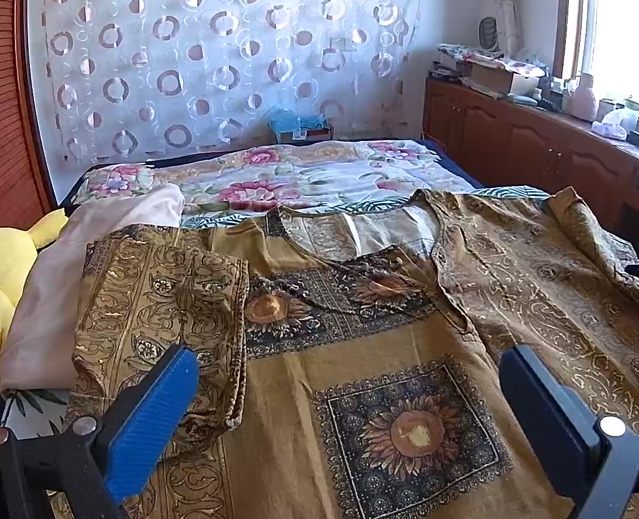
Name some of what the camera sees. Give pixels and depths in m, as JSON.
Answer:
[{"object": "bed", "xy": [298, 173], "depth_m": 1.245}, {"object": "pink cloth", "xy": [64, 284], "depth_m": 0.261}, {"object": "gold patterned shirt", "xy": [391, 384], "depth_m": 0.219}]

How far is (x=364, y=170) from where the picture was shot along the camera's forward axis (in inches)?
49.62

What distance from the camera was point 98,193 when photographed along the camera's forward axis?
105.7cm

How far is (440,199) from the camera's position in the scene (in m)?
0.424

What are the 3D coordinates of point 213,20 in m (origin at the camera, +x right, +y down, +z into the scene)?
(-0.590, -1.253, 1.551)

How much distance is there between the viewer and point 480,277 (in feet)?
0.986

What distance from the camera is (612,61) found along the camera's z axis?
115.9 cm

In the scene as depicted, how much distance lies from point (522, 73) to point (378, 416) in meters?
1.882

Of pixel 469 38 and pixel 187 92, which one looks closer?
pixel 187 92

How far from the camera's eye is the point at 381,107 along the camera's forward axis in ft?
6.791

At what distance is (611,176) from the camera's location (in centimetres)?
101.1

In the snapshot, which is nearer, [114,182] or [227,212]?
[227,212]

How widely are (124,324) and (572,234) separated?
0.454 m

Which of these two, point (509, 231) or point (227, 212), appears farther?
point (227, 212)

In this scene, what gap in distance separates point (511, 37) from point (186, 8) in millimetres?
1854

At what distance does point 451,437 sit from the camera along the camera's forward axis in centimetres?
18.0

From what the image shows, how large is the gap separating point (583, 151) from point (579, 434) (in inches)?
60.49

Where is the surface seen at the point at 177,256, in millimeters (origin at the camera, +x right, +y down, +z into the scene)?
(-127, -2, 304)
